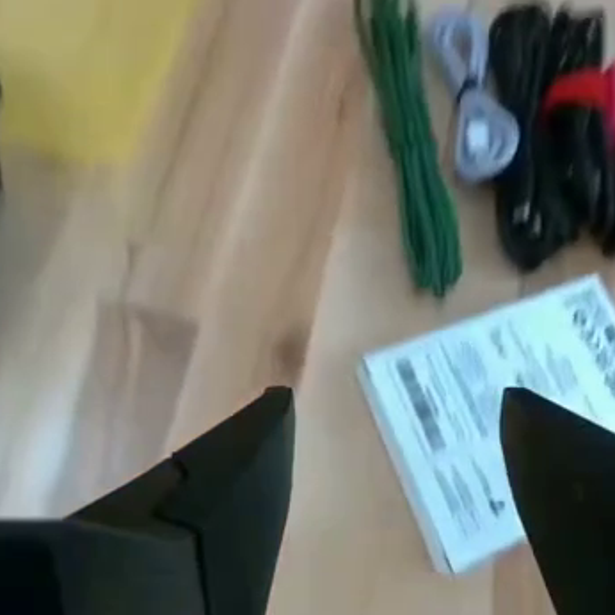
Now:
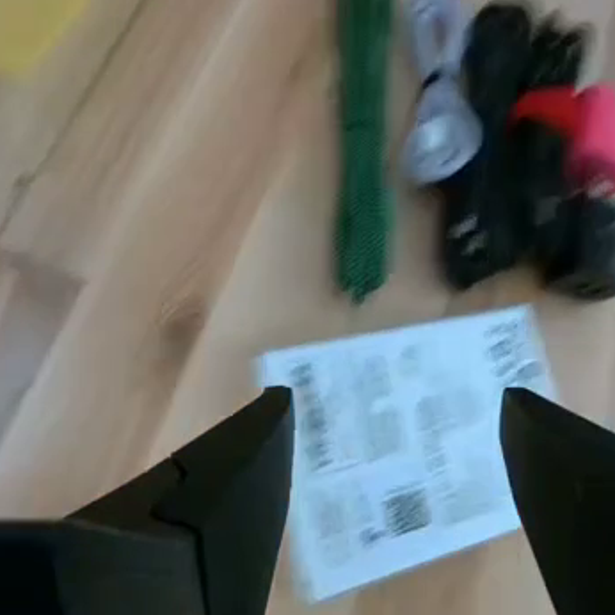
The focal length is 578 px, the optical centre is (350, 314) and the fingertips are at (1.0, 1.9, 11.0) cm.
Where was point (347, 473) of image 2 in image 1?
[463, 452]
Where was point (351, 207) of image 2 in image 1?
[416, 214]
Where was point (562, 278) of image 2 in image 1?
out of view
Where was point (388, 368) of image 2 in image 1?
[479, 352]
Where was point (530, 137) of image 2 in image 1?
[566, 120]
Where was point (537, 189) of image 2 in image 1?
[583, 165]
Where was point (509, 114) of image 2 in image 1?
[541, 104]
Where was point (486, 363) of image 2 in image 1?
[568, 333]
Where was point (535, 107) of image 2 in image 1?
[565, 92]
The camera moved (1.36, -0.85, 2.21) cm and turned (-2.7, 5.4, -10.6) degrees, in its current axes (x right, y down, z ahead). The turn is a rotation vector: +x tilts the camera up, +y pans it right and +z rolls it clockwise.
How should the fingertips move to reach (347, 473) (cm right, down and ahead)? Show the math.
Same point in image 1: (463, 452)
Lens distortion: small
Without the rotation = (463, 452) rotated by (2.7, -5.4, 10.6) degrees = (383, 435)
Shift in y = 435 − 473 = -38 px
Pixels from centre = 435 − 314 = 121 px
Depth = (focal length × move down − pixels from centre × move ahead) ÷ shift = (578 × (-0.85) − 121 × 2.21) ÷ (-38) = (-491.3 − 267.41) ÷ (-38) = -758.71 ÷ (-38) = 20.0 cm
Right of the camera = (x − centre x) × depth ÷ focal length = (347 − 350) × 20.0 ÷ 578 = -0.1 cm
Down from the camera = (y − centre y) × depth ÷ focal length = (473 − 314) × 20.0 ÷ 578 = 5.5 cm
Offset = (right, down, depth) − fingertips = (-0.1, 5.5, 20.0) − (1.0, 1.9, 11.0) = (-1.1, 3.6, 9.0) cm
Between the fingers? no
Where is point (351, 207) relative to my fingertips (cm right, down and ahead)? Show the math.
Same point in image 1: (416, 214)
Lens distortion: small
Without the rotation = (416, 214) rotated by (2.7, -5.4, 10.6) degrees = (382, 196)
Shift in x = 382 − 351 = 31 px
Pixels from centre = 382 − 350 = 32 px
Depth = (focal length × move right − pixels from centre × move ahead) ÷ shift = (578 × 1.36 − 32 × 2.21) ÷ 31 = (786.08 − 70.72) ÷ 31 = 715.36 ÷ 31 = 23.1 cm
Right of the camera = (x − centre x) × depth ÷ focal length = (351 − 350) × 23.1 ÷ 578 = 0.0 cm
Down from the camera = (y − centre y) × depth ÷ focal length = (207 − 314) × 23.1 ÷ 578 = -4.3 cm
Offset = (right, down, depth) − fingertips = (0.0, -4.3, 23.1) − (1.0, 1.9, 11.0) = (-1.0, -6.2, 12.1) cm
Between the fingers? no
